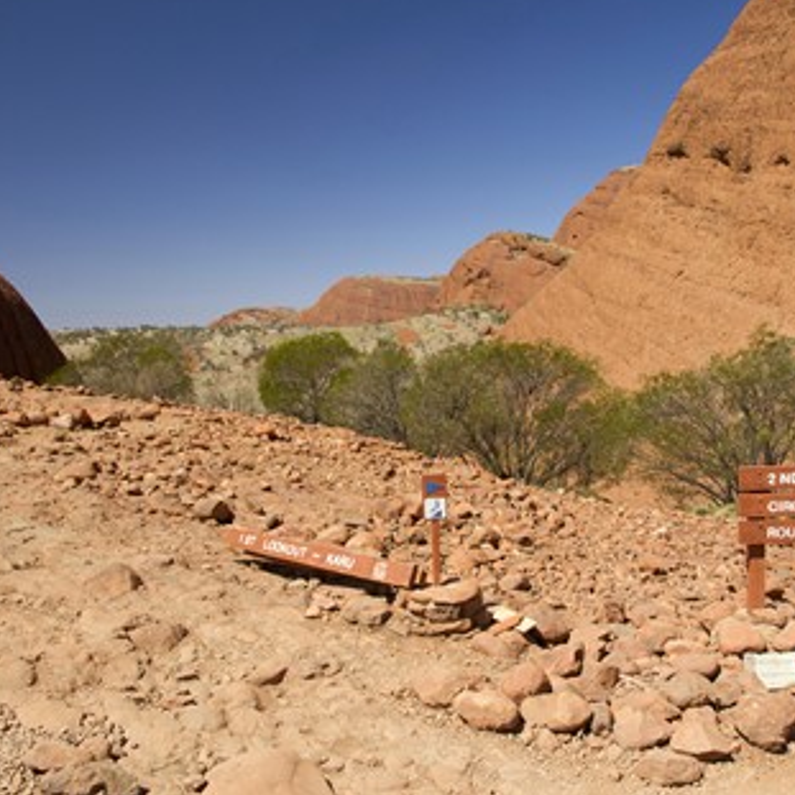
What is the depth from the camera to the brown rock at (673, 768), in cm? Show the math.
Edge pixels: (635, 762), (703, 777)
Physical size parallel to the image plane ≈ 36.6 cm
Size in pixels = √((703 - 635)² + (777 - 762)²) = 70 px
Focal length ≈ 840 px
Depth = focal length × physical size / size in pixels = 840 × 36.6 / 70 = 439.2 cm
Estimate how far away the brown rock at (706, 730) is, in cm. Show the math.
Edge pixels: (668, 743), (736, 743)
Physical size parallel to the image plane ≈ 37.4 cm
Size in pixels = 736 - 668 = 68 px
Depth = focal length × physical size / size in pixels = 840 × 37.4 / 68 = 462.0 cm
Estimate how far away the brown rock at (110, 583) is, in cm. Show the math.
Edge pixels: (86, 590), (139, 573)
Physical size parallel to the image plane ≈ 35.2 cm
Size in pixels = √((139 - 86)² + (590 - 573)²) = 56 px
Depth = focal length × physical size / size in pixels = 840 × 35.2 / 56 = 528.0 cm
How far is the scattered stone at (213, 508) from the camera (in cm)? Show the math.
Edge pixels: (191, 508), (235, 516)
Physical size parallel to the image plane ≈ 36.5 cm
Size in pixels = √((235 - 191)² + (516 - 508)²) = 45 px
Depth = focal length × physical size / size in pixels = 840 × 36.5 / 45 = 681.3 cm
